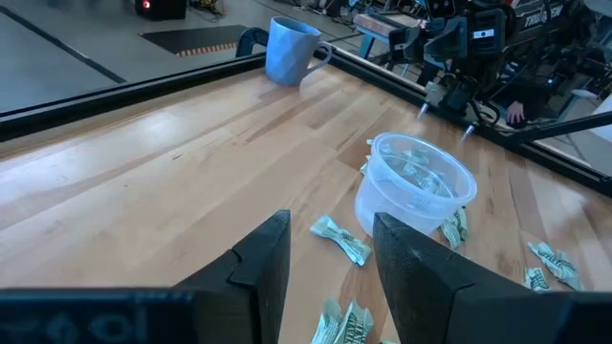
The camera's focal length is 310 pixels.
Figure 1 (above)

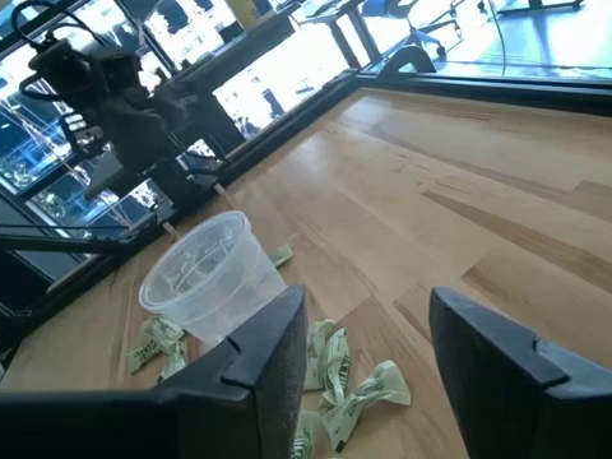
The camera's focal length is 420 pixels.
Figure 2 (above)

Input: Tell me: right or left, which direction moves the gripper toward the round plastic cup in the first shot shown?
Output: Right.
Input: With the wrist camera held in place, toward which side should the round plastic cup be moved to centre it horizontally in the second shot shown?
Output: Right.
